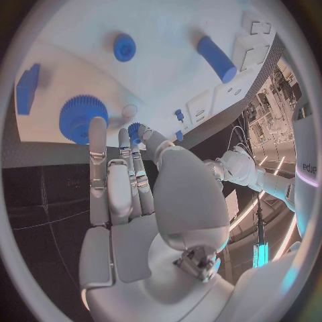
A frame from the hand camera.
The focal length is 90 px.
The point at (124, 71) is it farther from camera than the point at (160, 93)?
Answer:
No
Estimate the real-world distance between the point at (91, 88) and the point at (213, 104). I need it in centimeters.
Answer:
24.7
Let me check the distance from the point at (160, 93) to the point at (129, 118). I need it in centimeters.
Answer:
6.0
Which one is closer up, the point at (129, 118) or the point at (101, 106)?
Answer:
point at (101, 106)
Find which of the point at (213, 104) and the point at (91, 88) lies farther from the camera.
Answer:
point at (213, 104)
